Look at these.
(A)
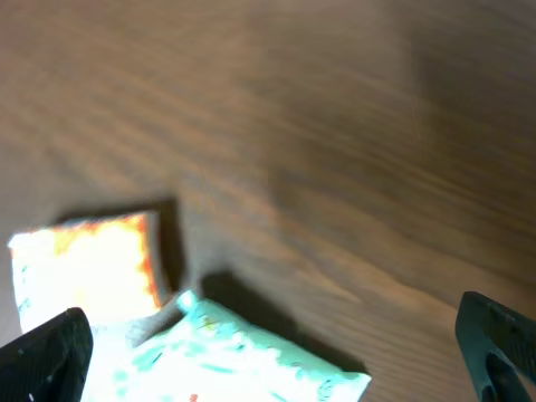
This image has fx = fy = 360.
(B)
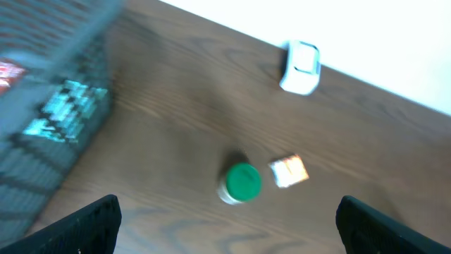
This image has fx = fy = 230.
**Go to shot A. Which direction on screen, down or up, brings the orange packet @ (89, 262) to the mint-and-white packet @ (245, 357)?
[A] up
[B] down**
B

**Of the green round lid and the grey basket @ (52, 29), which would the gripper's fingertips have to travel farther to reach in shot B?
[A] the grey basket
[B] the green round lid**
A

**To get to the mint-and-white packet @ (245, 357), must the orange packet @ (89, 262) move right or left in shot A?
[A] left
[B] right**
B

